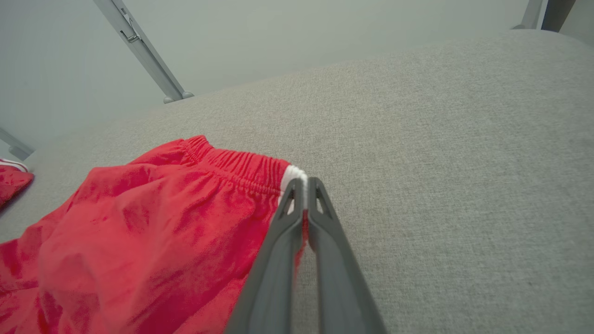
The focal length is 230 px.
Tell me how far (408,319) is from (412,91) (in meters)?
0.204

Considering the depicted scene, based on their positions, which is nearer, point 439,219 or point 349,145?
point 439,219

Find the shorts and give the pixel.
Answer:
(162, 222)

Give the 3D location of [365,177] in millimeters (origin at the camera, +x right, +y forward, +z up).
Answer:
(53, 177, -9)

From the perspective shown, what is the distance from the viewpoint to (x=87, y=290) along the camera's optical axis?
0.422ft

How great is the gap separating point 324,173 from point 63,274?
0.612 ft

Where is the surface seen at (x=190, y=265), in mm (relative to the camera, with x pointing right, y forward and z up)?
(-54, 114, -50)

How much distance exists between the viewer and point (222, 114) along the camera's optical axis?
0.300 meters

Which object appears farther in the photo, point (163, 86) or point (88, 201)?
point (163, 86)

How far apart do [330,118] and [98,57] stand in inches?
30.52

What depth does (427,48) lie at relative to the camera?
0.942ft

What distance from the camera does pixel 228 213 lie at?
0.125m

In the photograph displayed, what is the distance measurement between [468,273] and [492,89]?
0.179 metres

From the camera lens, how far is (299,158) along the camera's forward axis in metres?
0.207

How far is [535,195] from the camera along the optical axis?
0.137 m

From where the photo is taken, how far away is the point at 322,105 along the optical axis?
0.832ft

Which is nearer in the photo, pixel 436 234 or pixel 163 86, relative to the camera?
pixel 436 234

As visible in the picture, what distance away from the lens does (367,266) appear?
13.8 cm
